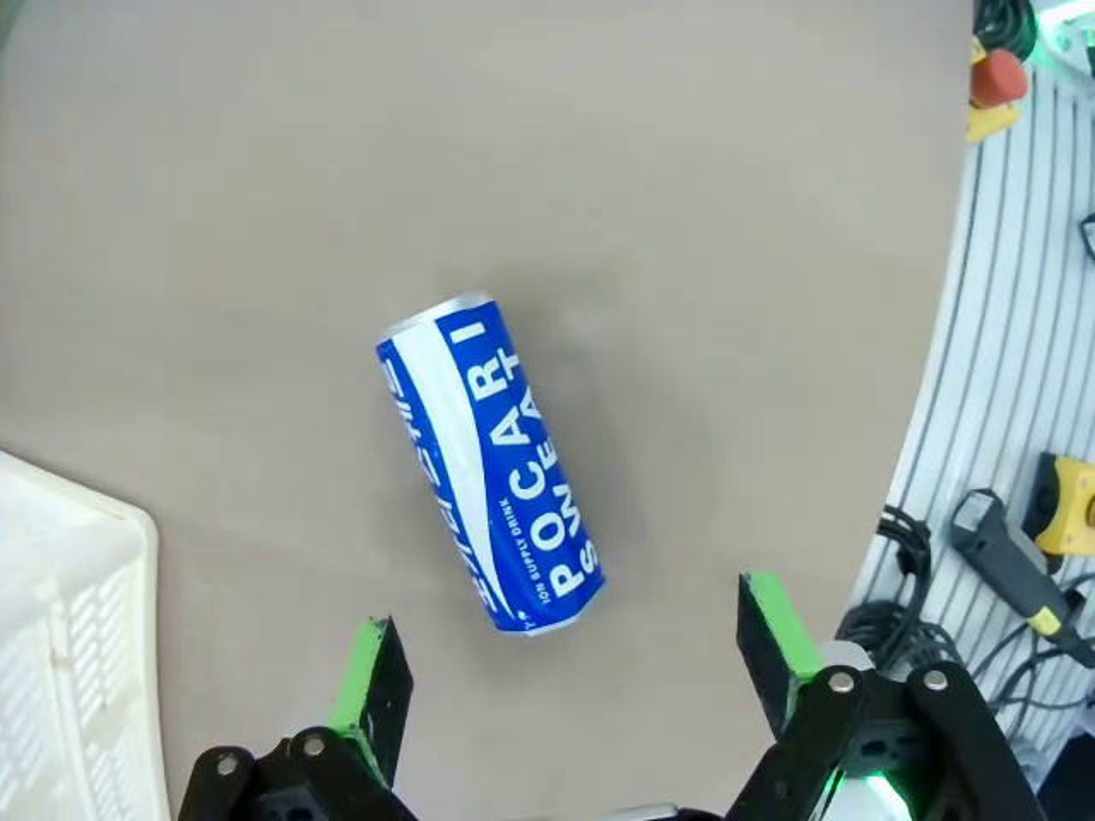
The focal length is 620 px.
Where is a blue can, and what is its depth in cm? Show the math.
Location: (454, 372)
Edges: (429, 310), (556, 626)
Size in the image = √((556 − 429)² + (626 − 310)²) = 341 px
Physical size ≈ 13.3 cm
Distance from the camera = focal length × physical size ÷ size in the image = 620 × 13.3 ÷ 341 = 24.2 cm
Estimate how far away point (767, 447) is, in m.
0.285
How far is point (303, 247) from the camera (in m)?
0.265
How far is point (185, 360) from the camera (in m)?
0.269
